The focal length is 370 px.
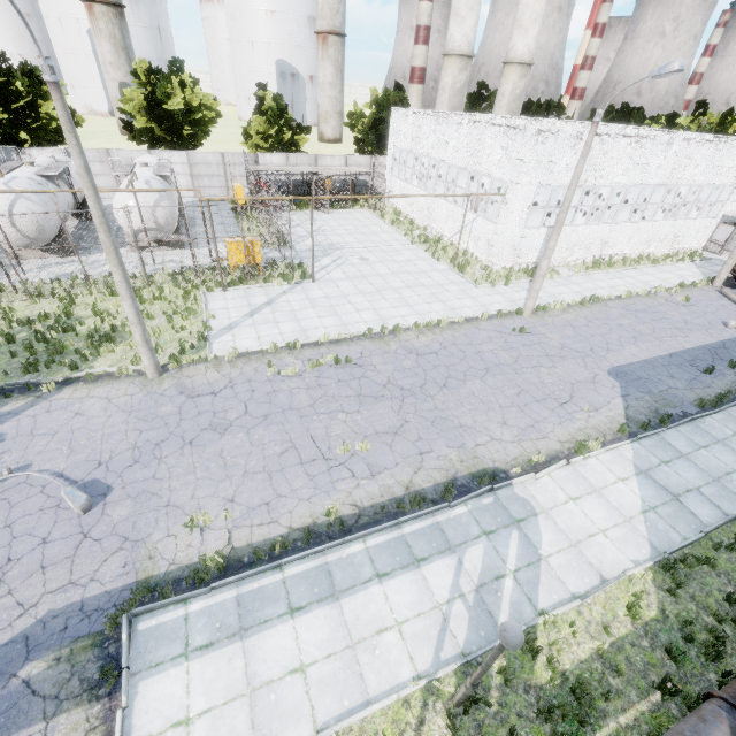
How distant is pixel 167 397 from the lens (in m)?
12.7

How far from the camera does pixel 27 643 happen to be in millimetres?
7023

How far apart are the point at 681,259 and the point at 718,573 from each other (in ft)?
92.3

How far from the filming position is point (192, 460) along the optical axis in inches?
419

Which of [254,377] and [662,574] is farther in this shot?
[254,377]

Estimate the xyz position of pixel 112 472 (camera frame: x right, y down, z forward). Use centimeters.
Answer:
(-706, 287, 1016)

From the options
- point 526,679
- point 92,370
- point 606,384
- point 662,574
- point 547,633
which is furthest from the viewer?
point 606,384

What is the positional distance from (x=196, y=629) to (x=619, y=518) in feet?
35.2

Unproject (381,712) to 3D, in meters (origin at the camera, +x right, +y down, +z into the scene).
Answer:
(0.24, 6.16, 6.58)

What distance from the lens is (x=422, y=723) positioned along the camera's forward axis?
256 inches

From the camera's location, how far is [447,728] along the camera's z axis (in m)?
6.47

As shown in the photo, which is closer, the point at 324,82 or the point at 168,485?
the point at 168,485

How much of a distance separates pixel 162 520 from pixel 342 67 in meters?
85.7

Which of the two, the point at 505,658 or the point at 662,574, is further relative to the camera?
the point at 662,574

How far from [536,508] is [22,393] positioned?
16.6 meters

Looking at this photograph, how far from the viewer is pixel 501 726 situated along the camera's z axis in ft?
21.5

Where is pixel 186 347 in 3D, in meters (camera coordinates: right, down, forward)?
(-7.34, -0.82, 14.92)

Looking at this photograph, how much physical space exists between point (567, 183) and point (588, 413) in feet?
52.6

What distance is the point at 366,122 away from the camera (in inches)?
1492

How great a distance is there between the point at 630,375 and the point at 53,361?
2293 centimetres

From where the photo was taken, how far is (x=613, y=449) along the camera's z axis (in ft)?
39.8

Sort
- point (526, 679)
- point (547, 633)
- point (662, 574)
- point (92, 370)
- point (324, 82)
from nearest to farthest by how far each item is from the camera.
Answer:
point (526, 679)
point (547, 633)
point (662, 574)
point (92, 370)
point (324, 82)

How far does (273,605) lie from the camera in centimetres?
782
